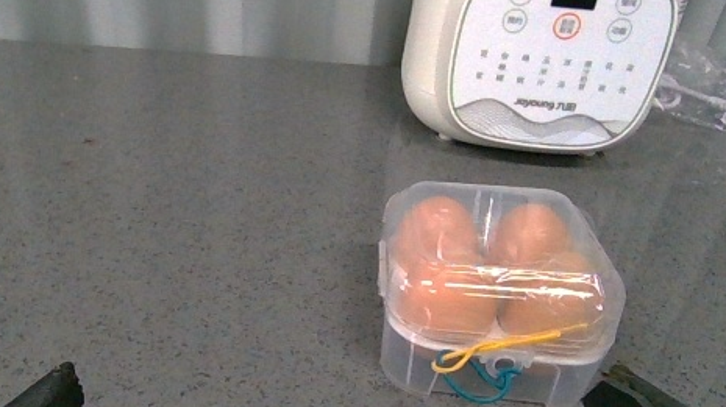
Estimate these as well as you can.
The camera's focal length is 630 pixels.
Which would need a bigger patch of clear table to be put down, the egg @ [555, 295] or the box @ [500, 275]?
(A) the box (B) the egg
A
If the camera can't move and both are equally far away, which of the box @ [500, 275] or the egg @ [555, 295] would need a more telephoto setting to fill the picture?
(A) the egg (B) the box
A
